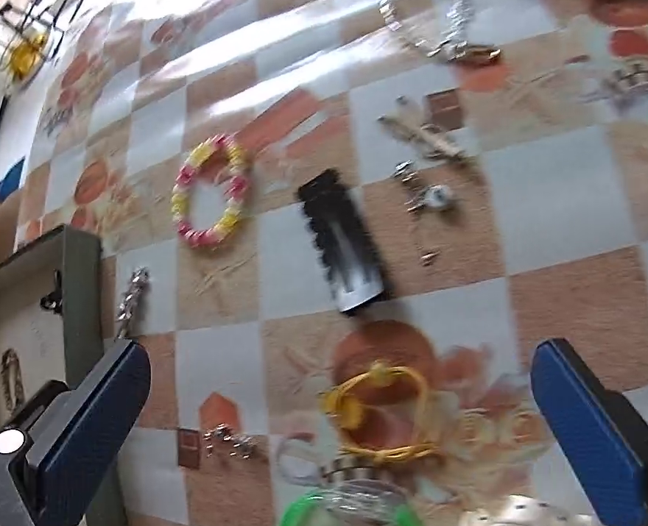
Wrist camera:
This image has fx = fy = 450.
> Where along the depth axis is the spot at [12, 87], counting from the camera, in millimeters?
About 1963 mm.
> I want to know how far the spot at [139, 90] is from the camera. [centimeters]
Close to 35.9 cm.
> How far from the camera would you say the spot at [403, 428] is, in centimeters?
Roughly 20.4 cm from the viewpoint.
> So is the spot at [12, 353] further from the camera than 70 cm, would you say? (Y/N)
N
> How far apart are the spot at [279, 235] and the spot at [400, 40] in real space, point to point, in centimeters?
My estimate is 14.0 cm.
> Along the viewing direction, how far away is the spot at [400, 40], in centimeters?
Looks like 25.0 cm.
